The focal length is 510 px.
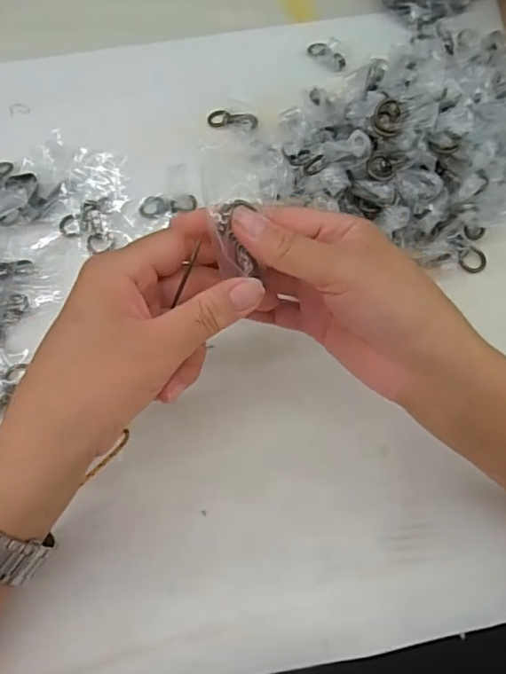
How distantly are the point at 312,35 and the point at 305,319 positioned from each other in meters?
0.38

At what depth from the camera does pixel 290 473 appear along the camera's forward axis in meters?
0.33

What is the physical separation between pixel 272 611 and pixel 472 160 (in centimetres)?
33.5

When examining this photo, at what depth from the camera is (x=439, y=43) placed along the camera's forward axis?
519 millimetres

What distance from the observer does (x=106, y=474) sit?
0.31 meters

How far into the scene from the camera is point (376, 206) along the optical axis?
39.2 centimetres

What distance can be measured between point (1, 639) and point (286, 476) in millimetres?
178

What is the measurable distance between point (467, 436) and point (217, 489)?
152 mm

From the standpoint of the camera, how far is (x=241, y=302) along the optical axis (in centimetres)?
27.2

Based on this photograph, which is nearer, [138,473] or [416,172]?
[138,473]

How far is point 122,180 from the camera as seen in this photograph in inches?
17.44

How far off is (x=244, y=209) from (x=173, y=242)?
0.04 metres

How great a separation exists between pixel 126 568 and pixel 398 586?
15.8 centimetres

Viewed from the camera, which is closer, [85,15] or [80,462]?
[80,462]

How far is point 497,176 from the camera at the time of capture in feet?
1.27

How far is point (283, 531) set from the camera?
0.31 m

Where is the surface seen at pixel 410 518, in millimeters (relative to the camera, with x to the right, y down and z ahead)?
(95, 109, 307)

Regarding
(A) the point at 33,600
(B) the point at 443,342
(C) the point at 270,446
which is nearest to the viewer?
(B) the point at 443,342

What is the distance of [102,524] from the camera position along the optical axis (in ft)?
1.00

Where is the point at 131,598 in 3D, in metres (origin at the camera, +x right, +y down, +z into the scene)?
(-0.069, 0.149, 0.292)

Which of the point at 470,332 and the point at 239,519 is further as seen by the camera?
the point at 239,519

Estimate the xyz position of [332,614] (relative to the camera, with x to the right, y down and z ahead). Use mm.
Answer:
(45, 158, 292)

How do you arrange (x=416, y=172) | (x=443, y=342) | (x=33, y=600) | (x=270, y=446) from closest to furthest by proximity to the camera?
(x=443, y=342) → (x=33, y=600) → (x=270, y=446) → (x=416, y=172)
